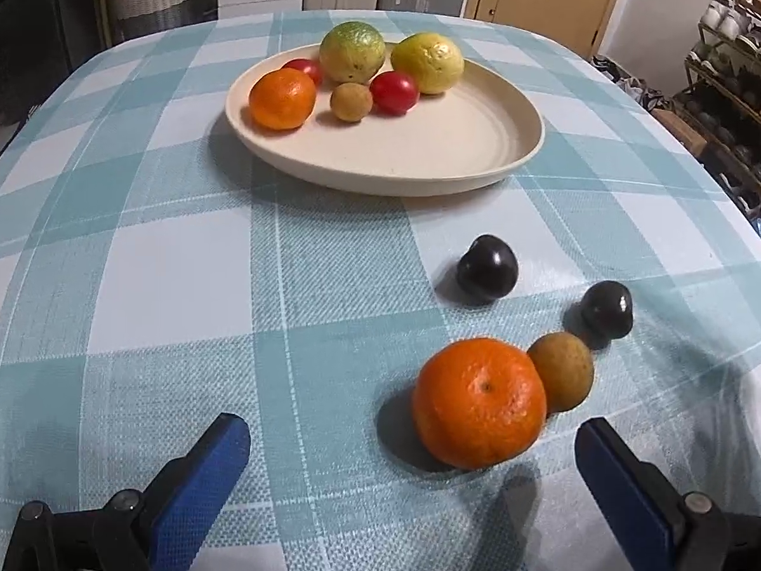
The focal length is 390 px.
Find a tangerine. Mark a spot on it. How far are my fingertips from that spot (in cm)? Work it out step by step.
Where the fingertips would meet: at (411, 406), depth ~ 13.1 cm
Tangerine: at (480, 395), depth ~ 10.7 cm
Ahead = object depth - fingertip depth = 10.7 - 13.1 = -2.4 cm
Right of the fingertips ~ 1.9 cm
Down from the fingertips ~ -0.9 cm
Straight-line distance = sqrt(ahead**2 + right**2 + down**2) = sqrt((-2.4)**2 + 1.9**2 + (-0.9)**2) = 3.2 cm
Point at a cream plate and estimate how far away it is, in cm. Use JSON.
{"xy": [469, 137], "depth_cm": 23.5}
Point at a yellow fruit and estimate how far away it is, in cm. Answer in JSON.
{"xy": [427, 56], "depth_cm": 22.7}
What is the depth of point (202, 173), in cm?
18.8
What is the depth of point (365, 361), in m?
0.141
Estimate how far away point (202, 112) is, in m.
0.226
